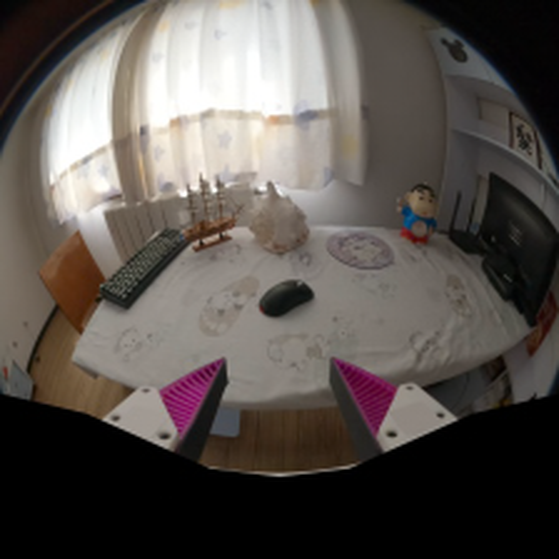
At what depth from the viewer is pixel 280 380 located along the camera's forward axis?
0.340m

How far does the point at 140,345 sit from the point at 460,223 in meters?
1.412

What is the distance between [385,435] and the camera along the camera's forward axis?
0.062 metres

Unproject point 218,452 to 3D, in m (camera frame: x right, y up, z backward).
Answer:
(-0.296, -0.839, -0.758)

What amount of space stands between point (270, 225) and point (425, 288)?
481mm

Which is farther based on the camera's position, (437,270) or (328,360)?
(437,270)

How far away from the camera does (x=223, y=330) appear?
0.422m

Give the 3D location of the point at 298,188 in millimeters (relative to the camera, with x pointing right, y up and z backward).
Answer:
(74, 363, -826)

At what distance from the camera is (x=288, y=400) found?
318 mm

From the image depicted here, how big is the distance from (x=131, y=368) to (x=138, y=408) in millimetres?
360

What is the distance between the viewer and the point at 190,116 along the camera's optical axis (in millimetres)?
643

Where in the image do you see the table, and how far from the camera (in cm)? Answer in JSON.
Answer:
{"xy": [375, 325], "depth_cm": 42.6}

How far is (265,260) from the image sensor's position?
2.009ft

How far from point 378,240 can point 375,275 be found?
0.676 ft

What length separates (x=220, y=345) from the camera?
1.291 ft

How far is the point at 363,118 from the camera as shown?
2.003 ft

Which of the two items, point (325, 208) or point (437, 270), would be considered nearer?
point (437, 270)
